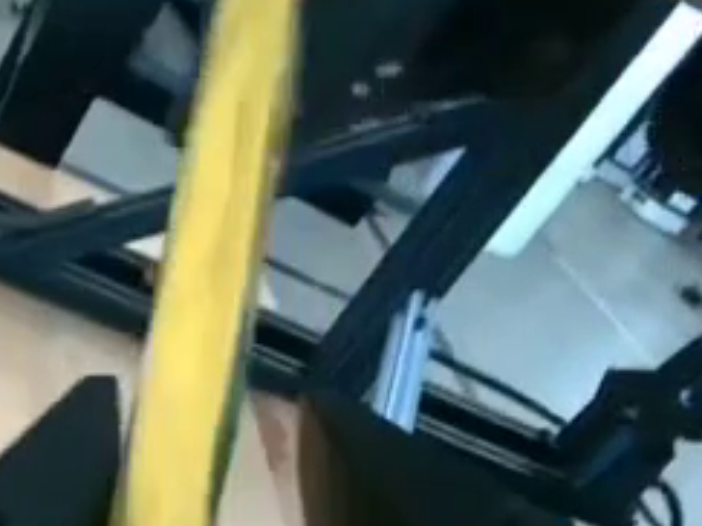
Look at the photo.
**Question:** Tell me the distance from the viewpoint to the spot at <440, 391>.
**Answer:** Around 70.9cm.

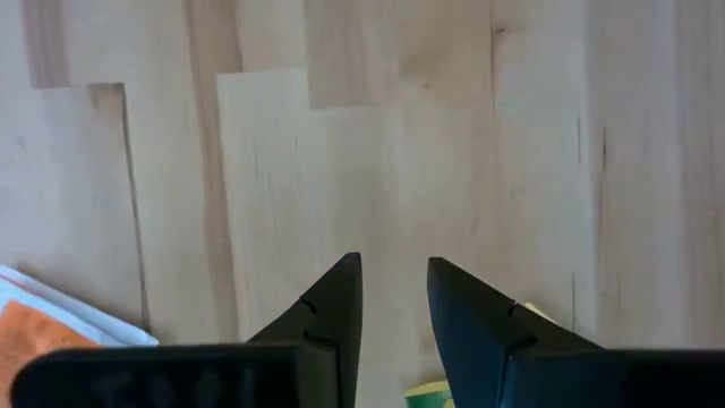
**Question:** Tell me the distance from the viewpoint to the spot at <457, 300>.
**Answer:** Around 8.1cm.

